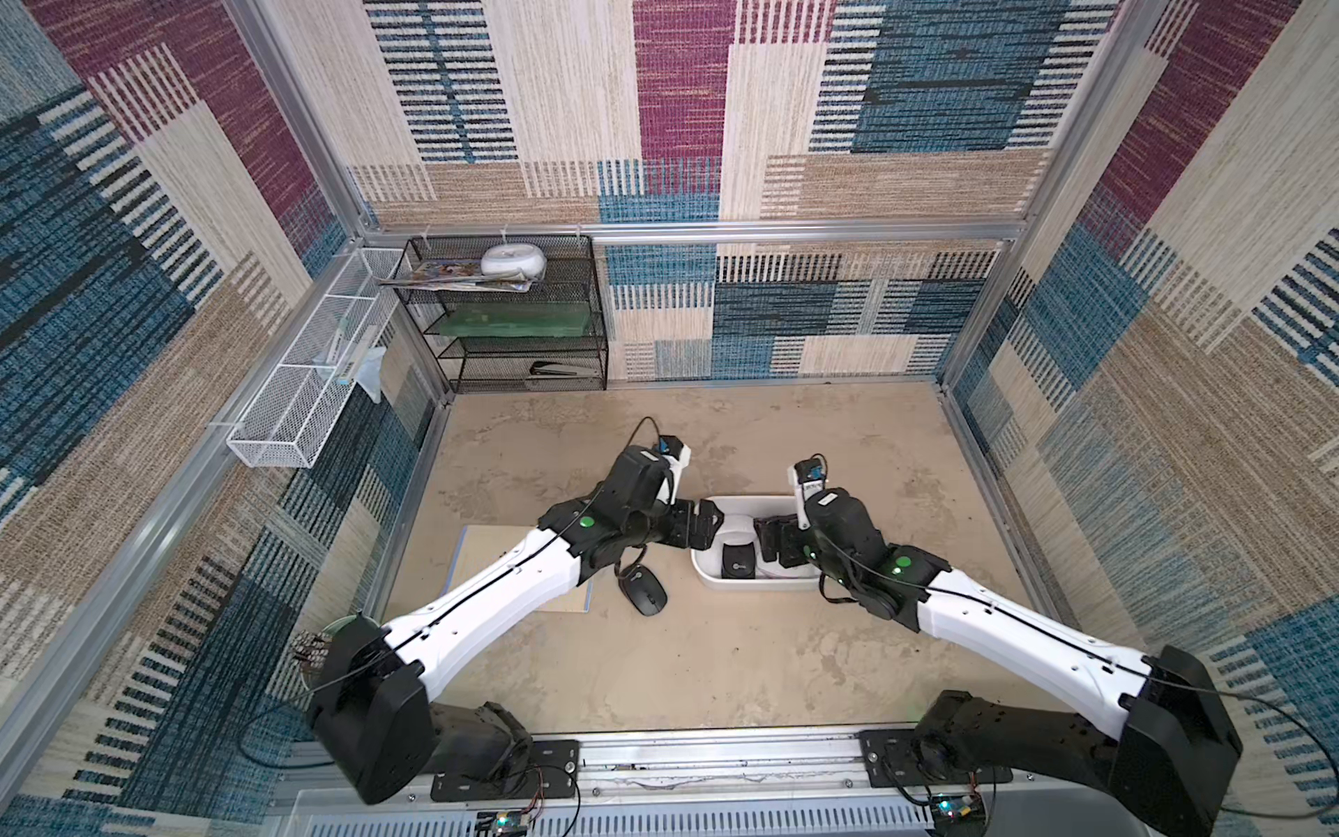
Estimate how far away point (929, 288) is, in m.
1.09
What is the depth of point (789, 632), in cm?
87.9
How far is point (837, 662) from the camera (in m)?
0.84
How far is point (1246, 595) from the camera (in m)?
0.62
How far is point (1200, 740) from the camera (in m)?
0.43
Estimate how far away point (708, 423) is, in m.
1.16
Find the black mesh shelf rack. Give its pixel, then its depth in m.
(517, 312), 1.100 m
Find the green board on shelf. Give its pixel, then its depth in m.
(512, 320), 0.986 m
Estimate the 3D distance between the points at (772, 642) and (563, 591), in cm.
45.6
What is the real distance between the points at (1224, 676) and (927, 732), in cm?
36.6
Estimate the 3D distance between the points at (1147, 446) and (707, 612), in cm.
68.9
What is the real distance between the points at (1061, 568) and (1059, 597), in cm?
5.3
